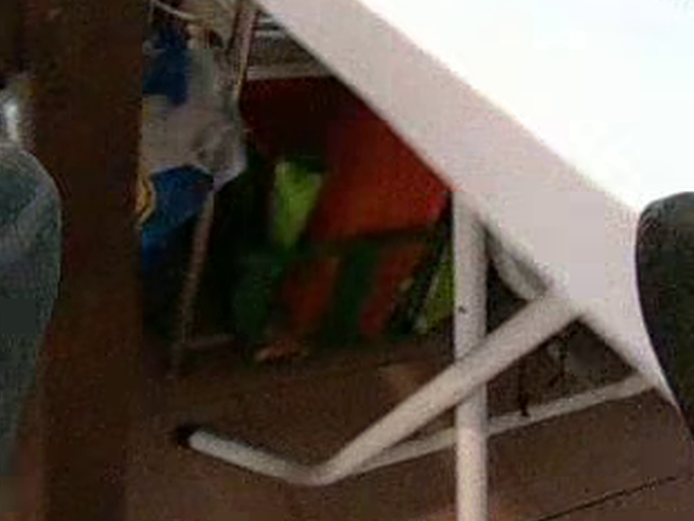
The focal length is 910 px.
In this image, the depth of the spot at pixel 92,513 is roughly 71 centimetres.
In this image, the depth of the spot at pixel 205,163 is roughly 84 centimetres.
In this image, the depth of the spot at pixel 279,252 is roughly 104 centimetres.
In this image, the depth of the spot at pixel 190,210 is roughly 86 centimetres.
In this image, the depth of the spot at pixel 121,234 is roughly 55 centimetres.
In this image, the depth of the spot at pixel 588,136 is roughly 28 centimetres.
